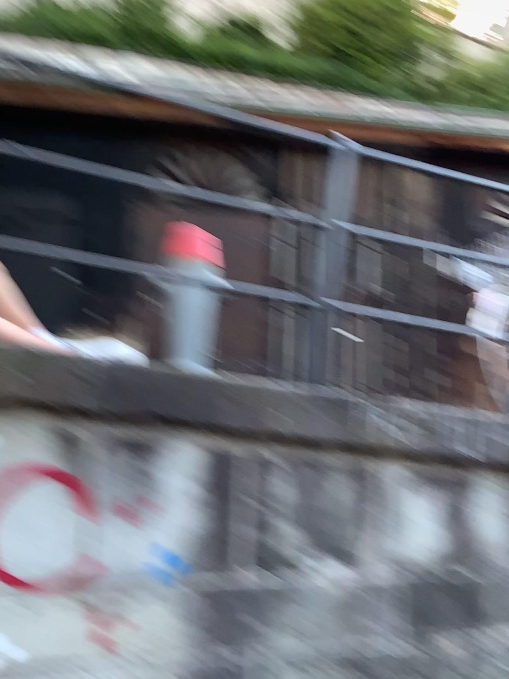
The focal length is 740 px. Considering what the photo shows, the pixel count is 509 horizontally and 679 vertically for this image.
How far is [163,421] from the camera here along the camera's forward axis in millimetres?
2275

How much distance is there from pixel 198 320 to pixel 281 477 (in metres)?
1.18

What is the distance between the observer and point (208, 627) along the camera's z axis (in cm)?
226

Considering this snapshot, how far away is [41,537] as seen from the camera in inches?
83.6

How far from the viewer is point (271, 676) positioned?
2315mm

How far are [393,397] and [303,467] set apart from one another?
1.44ft

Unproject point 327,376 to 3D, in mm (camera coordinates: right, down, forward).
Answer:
(263, 134, 2678)

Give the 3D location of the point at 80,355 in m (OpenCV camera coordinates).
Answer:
(-0.51, 0.05, 2.18)

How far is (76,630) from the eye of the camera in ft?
6.99

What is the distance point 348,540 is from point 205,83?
165 cm

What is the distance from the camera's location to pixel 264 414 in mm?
2354

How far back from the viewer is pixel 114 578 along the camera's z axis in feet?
7.16

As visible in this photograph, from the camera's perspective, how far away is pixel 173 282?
3.28 m

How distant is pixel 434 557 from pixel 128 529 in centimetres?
108

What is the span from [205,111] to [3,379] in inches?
47.1

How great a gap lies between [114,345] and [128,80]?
35.8 inches

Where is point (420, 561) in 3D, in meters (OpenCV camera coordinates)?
(0.58, 0.76, 2.55)

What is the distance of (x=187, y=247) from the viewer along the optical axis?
344 centimetres
